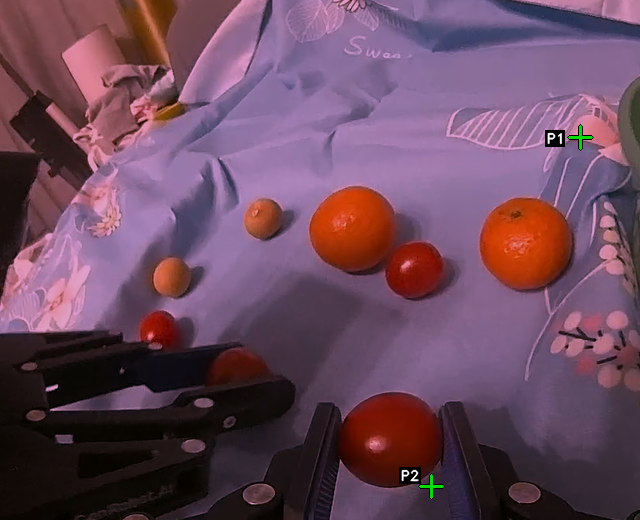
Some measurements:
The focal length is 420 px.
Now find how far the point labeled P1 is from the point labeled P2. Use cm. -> Best guess: 19.3 cm.
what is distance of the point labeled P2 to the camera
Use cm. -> Roughly 12.7 cm from the viewpoint.
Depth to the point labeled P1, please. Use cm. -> I'd estimate 19.2 cm.
